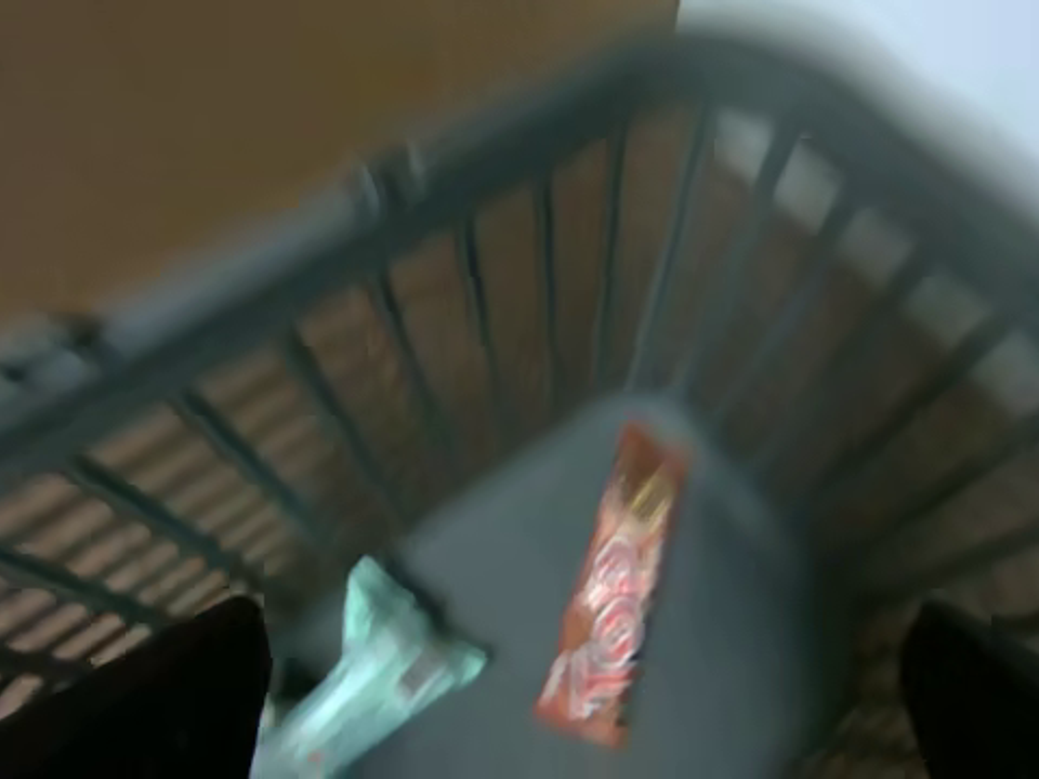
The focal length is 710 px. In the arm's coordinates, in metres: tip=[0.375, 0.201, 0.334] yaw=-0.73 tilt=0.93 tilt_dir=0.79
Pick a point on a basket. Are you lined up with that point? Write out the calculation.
Basket: pixel (535, 284)
Spot straight below the gripper: (534, 717)
Gap right in the picture ≈ -0.009 m
Gap up in the picture ≈ 0.169 m
Picture right, in the arm's axes = (cos(yaw), sin(yaw)) = (cos(-0.73), sin(-0.73)) = (0.745, -0.667)
Picture up, in the arm's axes = (-sin(yaw), cos(yaw)) = (0.667, 0.745)
Move = gap right * picture right + gap up * picture up = -0.009 * (0.745, -0.667) + 0.169 * (0.667, 0.745) = (0.106, 0.132) m
New position = tip + move = (0.375, 0.201) + (0.106, 0.132) = (0.481, 0.333) m
Length of the move = sqrt(0.106^2 + 0.132^2) = 0.169 m
Lined up (within 0.02 m)? 0.169 >= 0.02, so no
